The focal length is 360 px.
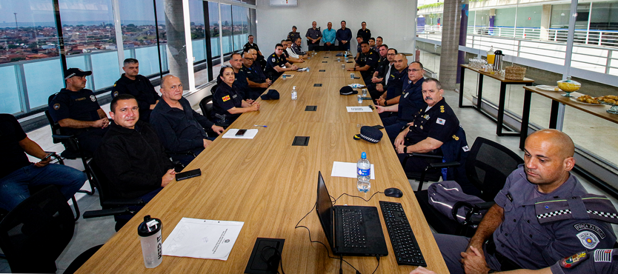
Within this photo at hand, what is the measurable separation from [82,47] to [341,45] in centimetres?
991

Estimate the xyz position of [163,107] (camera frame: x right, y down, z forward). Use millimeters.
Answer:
(-1425, -286, 3525)

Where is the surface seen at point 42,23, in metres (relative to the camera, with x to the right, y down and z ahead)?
(-3.35, -1.42, 4.52)

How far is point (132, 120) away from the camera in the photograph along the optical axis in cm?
277

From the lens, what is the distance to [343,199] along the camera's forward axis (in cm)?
212

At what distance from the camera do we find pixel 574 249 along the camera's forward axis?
160 cm

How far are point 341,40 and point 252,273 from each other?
13049 mm

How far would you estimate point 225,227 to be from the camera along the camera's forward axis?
1.85 meters

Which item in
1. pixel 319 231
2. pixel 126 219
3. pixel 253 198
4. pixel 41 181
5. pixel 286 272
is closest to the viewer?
pixel 286 272

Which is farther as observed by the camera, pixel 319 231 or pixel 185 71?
pixel 185 71

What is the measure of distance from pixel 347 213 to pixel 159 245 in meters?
0.94

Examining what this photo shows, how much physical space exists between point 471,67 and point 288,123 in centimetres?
444

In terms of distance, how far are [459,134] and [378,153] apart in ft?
2.68

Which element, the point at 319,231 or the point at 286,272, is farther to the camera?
the point at 319,231

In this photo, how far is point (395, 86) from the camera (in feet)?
18.6

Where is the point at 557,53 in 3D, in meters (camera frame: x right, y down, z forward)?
(3.33, -1.12, 4.84)

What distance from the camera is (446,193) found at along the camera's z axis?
2514mm

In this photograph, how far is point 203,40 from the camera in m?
9.37

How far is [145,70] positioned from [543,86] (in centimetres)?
793

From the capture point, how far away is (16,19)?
4.27m

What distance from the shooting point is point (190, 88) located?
323 inches

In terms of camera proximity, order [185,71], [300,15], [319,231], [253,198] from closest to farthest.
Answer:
[319,231], [253,198], [185,71], [300,15]

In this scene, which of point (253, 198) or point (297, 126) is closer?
point (253, 198)
